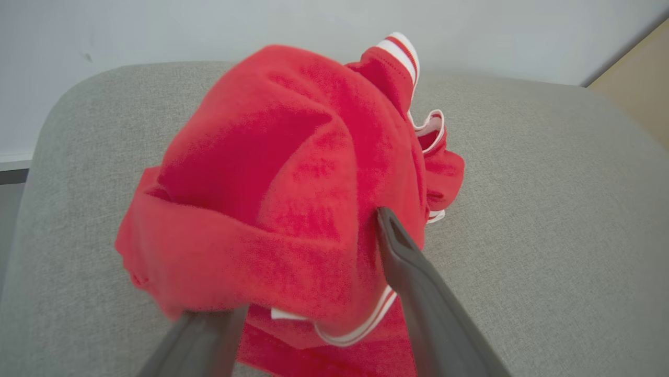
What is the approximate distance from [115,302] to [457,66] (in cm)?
59.0

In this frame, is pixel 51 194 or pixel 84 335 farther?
pixel 51 194

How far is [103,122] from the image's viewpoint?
161 millimetres

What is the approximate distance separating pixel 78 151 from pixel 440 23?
0.490m

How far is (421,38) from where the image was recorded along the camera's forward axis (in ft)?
1.384

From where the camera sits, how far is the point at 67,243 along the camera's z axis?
13.0 cm

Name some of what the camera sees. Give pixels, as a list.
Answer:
- seat (548,209)

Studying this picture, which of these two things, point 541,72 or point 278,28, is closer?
point 278,28

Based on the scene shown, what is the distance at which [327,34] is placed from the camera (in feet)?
1.267

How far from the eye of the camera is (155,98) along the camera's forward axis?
173mm

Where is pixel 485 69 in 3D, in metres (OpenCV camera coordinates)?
(0.300, -0.276, 0.503)

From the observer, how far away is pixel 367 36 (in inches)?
15.80

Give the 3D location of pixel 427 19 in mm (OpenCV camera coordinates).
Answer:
(144, -296, 394)

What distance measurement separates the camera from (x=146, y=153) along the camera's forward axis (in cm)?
15.3

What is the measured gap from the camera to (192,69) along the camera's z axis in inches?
7.60

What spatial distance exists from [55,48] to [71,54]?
0.056 feet

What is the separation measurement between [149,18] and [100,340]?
387 mm

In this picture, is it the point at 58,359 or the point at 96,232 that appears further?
the point at 96,232
